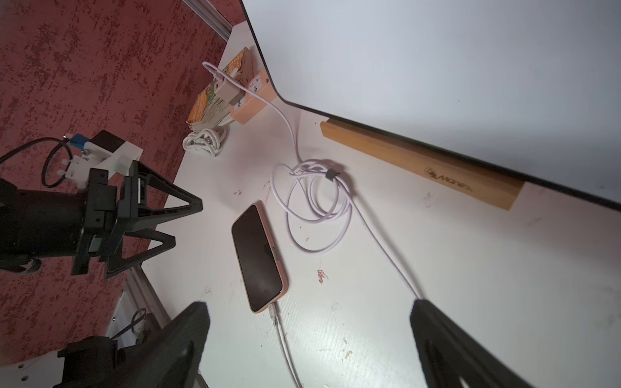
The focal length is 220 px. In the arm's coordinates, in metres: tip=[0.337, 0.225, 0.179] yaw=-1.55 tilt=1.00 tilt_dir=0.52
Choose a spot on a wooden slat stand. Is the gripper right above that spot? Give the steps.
Wooden slat stand: at (486, 185)
Going straight down, the gripper lands at: (405, 296)
Offset right in the image ≈ 0.082 m
Offset up in the image ≈ 0.074 m
Image right, in the arm's axes = (cos(yaw), sin(yaw)) = (cos(-1.55), sin(-1.55)) = (0.021, -1.000)
Image up, in the arm's axes = (-sin(yaw), cos(yaw)) = (1.000, 0.021)
Move = offset right × image right + offset up × image up = 0.082 × (0.021, -1.000) + 0.074 × (1.000, 0.021) = (0.076, -0.080) m
Target = tip + move = (0.337, 0.225) + (0.076, -0.080) = (0.413, 0.145) m
Length of the move = √(0.076² + (-0.080)²) = 0.110 m
Lined up (within 0.02 m)? 0.110 ≥ 0.02, so no
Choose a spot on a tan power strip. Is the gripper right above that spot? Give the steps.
Tan power strip: at (249, 105)
Going straight down, the gripper lands at: (405, 296)
Offset right in the image ≈ -0.247 m
Offset up in the image ≈ 0.324 m
Image right, in the arm's axes = (cos(yaw), sin(yaw)) = (cos(-1.55), sin(-1.55)) = (0.021, -1.000)
Image up, in the arm's axes = (-sin(yaw), cos(yaw)) = (1.000, 0.021)
Move = offset right × image right + offset up × image up = -0.247 × (0.021, -1.000) + 0.324 × (1.000, 0.021) = (0.319, 0.254) m
Target = tip + move = (0.337, 0.225) + (0.319, 0.254) = (0.656, 0.479) m
Length of the move = √(0.319² + 0.254²) = 0.408 m
Lined up (within 0.02 m)? 0.408 ≥ 0.02, so no
